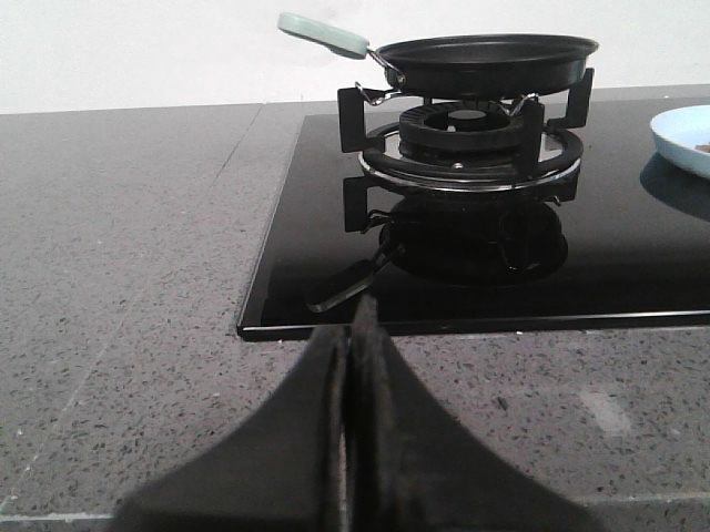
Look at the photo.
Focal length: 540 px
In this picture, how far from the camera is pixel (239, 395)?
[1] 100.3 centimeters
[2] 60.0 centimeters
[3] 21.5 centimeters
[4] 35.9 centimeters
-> [3]
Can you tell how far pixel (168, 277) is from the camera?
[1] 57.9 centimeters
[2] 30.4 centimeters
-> [2]
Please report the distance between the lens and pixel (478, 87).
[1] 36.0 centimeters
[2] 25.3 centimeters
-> [1]
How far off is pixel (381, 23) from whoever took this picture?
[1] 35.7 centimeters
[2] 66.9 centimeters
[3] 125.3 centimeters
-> [2]
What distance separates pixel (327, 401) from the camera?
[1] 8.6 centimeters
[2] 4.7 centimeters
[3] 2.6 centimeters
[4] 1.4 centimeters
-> [1]
